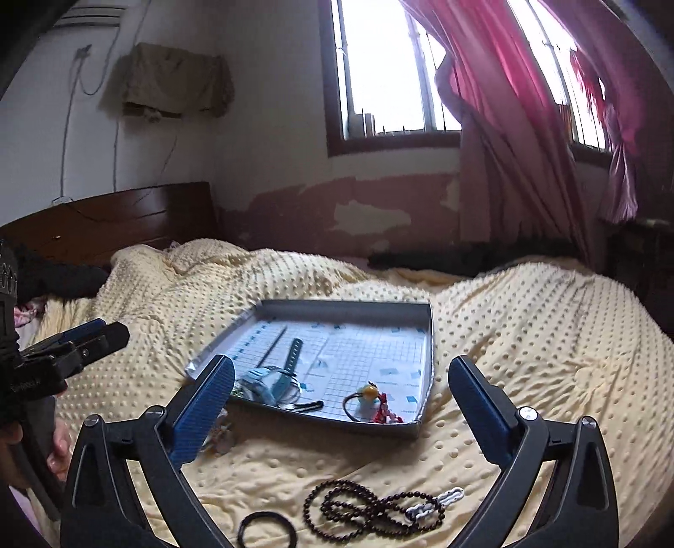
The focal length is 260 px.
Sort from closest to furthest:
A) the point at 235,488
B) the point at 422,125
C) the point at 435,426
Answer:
the point at 235,488
the point at 435,426
the point at 422,125

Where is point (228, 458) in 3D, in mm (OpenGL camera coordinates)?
(-122, -194, -223)

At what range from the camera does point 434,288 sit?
0.81 m

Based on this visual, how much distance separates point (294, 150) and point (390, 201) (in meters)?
0.59

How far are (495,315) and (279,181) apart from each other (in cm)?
128.6

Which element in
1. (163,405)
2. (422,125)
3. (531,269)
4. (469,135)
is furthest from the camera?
(422,125)

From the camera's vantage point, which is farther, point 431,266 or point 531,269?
point 431,266

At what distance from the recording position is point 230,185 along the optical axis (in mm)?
1474

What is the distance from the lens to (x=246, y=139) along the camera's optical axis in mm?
1328

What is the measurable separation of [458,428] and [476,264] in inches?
32.78

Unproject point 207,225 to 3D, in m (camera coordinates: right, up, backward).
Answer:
(-0.843, 0.381, -1.480)

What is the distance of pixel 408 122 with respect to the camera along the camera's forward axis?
1073 mm

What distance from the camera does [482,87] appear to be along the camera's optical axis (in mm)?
746

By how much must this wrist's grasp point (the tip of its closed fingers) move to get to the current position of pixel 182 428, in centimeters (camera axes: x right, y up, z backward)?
(-5.0, -0.9, 6.7)

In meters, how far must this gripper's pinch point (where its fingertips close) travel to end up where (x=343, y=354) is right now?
0.26

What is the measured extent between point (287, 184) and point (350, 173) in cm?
37.1

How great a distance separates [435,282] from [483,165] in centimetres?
54.6

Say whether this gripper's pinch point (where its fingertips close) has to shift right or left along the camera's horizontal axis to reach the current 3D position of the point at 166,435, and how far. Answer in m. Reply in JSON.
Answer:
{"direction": "left", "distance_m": 0.054}

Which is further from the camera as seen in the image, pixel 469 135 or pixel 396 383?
pixel 469 135

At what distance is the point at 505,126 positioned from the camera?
0.75 metres

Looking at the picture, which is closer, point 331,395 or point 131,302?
point 331,395

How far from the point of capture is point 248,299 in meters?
0.55

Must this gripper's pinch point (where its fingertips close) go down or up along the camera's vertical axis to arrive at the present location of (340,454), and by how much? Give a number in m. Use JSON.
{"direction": "down", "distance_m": 0.138}

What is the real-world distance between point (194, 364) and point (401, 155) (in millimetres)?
1115

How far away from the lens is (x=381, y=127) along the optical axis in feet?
3.71

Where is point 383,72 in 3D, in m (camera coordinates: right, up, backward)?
(0.239, 1.128, -1.019)

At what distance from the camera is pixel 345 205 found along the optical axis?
1232 millimetres
